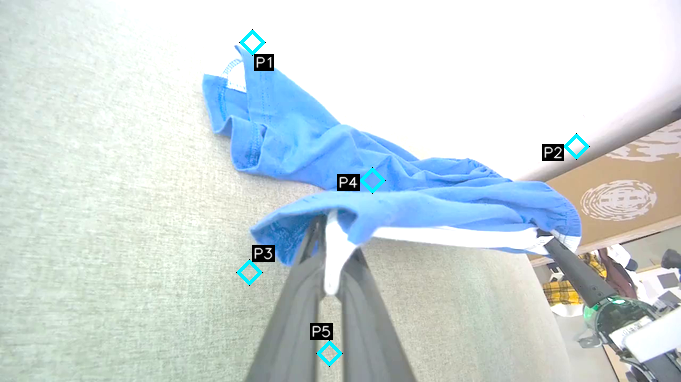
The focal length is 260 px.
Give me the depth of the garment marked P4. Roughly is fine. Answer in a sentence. From where the picture was taken, the garment marked P4 is about 10 in away.
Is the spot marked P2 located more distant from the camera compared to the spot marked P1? Yes
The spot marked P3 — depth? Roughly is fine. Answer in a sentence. In camera coordinates, the spot marked P3 has a depth of 7 in.
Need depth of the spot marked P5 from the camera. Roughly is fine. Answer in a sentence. The distance from the camera to the spot marked P5 comes out to 7 in.
